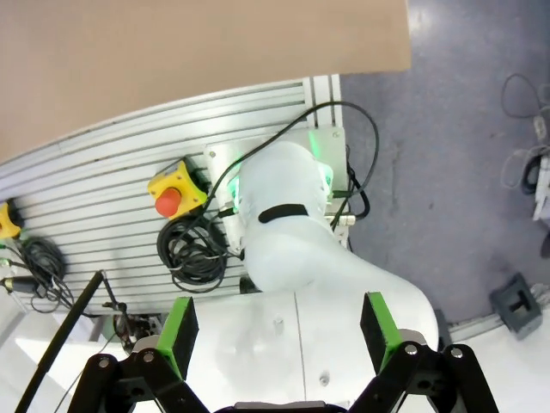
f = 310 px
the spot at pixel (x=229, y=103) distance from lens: 19.1 in
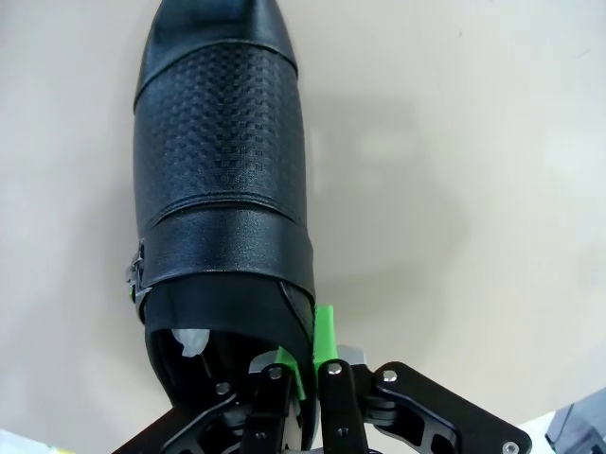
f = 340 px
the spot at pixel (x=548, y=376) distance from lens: 9.6 in
